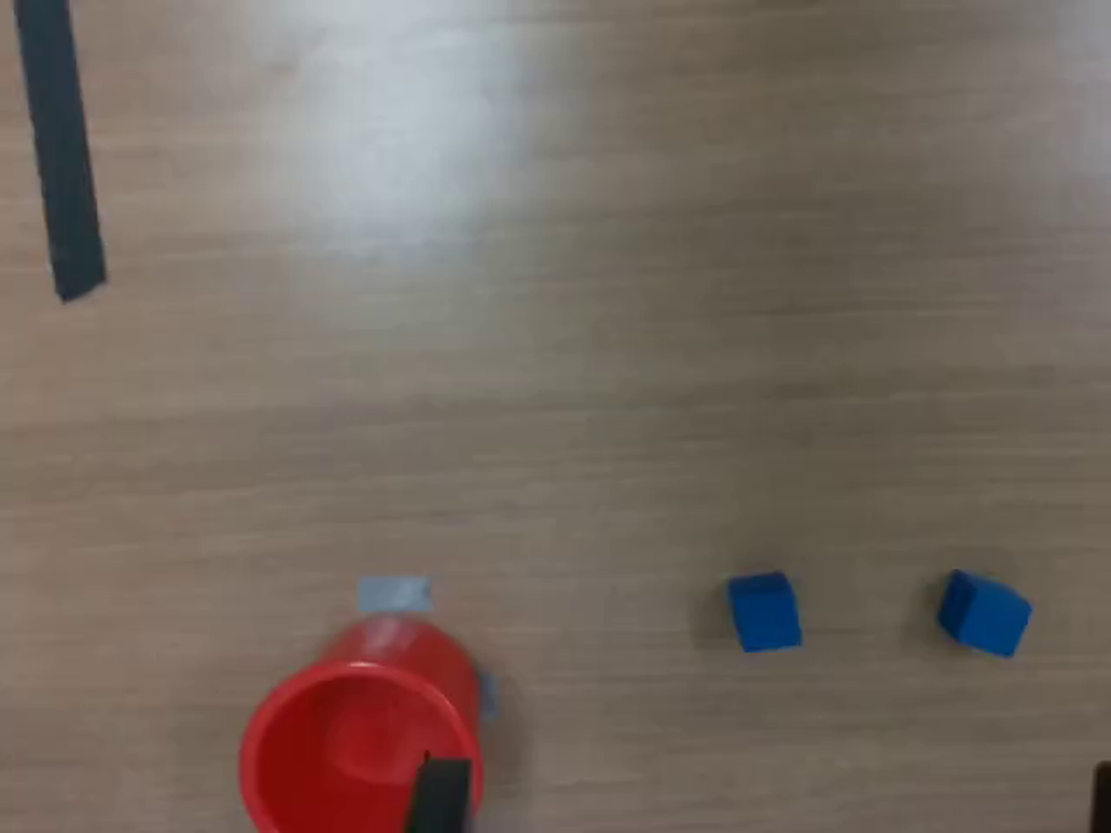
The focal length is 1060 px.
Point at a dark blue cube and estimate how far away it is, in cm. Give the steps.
Position in the image: (761, 599)
Edge pixels: (758, 575), (771, 647)
Apparent size = sqrt((771 - 758)^2 + (647 - 575)^2) = 73 px
Physical size: about 3.2 cm
Depth = focal length * physical size / apparent size = 1060 * 3.2 / 73 = 46.5 cm
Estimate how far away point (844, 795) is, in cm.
49.1
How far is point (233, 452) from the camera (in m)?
0.474
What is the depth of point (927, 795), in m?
0.490
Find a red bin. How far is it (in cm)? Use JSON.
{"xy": [337, 741], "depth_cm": 48.6}
